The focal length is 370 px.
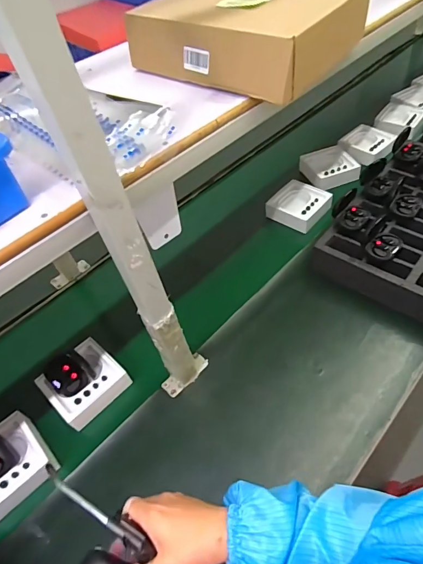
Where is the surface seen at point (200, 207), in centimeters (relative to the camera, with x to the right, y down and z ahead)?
(-3.0, -23.4, 119.3)

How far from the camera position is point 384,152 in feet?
3.639

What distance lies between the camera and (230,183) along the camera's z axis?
49.90 inches

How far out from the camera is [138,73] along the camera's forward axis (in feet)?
2.277

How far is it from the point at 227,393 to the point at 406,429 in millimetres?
939

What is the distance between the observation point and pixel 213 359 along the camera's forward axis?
789 mm

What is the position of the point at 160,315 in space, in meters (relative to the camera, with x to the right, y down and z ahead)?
(-0.077, 0.053, 0.584)

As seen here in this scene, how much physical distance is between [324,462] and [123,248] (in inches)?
20.98

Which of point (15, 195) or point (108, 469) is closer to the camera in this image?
point (15, 195)

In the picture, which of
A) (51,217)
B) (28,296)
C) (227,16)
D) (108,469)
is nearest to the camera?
(51,217)

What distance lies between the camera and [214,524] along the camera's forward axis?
1.170ft

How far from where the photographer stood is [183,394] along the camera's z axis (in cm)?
76.3

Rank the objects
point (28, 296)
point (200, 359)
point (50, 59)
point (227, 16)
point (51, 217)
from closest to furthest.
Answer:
point (50, 59)
point (51, 217)
point (227, 16)
point (200, 359)
point (28, 296)

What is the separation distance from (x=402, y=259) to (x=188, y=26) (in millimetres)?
598

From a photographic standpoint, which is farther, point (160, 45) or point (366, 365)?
point (366, 365)

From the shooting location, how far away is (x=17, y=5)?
29.2cm

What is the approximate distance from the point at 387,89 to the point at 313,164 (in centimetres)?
121.1

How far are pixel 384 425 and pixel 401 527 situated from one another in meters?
0.431

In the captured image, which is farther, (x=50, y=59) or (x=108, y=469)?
(x=108, y=469)

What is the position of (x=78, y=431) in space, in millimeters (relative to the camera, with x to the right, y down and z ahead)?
(-257, 292, 743)

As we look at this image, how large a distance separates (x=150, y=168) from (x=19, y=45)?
20.2cm

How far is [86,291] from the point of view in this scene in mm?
1037

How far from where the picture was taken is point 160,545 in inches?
14.29
